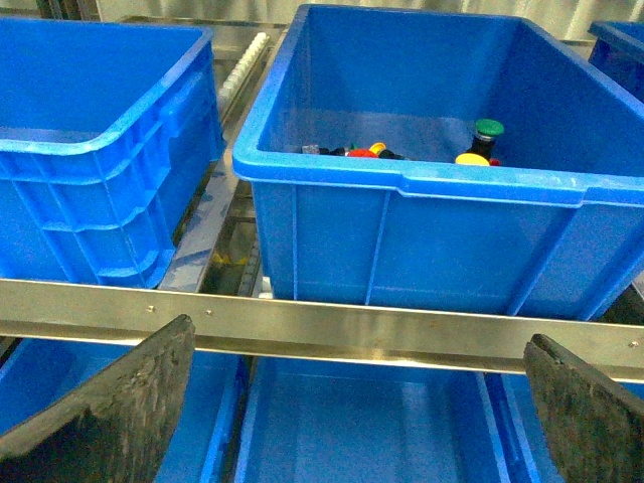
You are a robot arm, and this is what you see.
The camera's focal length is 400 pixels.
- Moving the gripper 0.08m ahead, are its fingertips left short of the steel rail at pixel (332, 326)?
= Yes
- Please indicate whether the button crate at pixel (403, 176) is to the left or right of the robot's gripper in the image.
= right
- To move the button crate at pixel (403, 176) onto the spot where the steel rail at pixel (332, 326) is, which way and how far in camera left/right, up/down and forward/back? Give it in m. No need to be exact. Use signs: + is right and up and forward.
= -0.05, -0.12, +0.08
